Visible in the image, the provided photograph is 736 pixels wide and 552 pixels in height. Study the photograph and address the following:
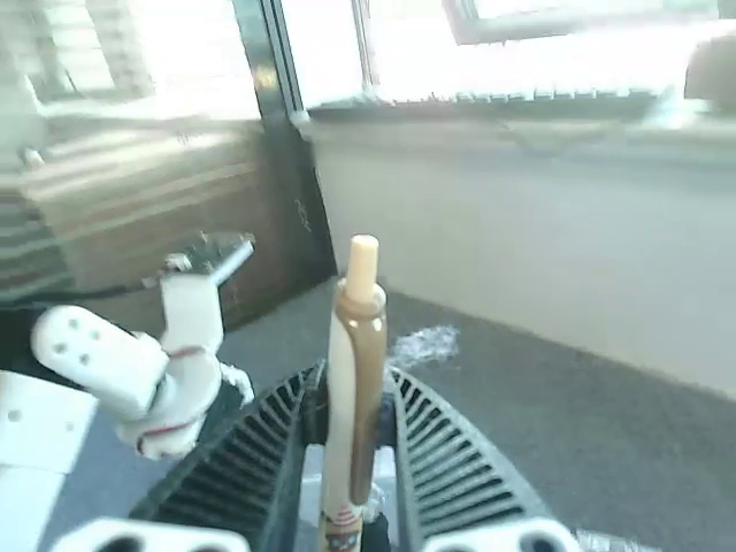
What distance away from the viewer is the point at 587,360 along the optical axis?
0.557 m

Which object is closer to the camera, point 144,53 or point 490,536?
point 490,536

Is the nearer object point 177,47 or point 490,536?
point 490,536

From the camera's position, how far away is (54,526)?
485 millimetres

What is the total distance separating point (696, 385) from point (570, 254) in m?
0.176

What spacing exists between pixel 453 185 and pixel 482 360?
0.221 metres

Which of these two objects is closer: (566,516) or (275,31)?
(566,516)

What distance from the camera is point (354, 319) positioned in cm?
10.5

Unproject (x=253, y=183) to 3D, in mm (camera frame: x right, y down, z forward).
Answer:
(-186, -137, 762)

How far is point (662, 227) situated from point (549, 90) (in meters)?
0.170

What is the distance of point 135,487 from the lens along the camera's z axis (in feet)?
1.680

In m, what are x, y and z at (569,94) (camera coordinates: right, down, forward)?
(0.178, -0.170, 0.488)

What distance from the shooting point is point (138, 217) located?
0.675 meters

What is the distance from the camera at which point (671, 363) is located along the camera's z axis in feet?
1.721

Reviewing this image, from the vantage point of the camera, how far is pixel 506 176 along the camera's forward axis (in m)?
0.592

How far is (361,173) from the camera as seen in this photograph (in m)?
0.762

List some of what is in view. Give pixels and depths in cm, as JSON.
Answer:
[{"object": "upright beige pen", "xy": [354, 334], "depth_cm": 10.6}]

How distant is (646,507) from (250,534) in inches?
16.64
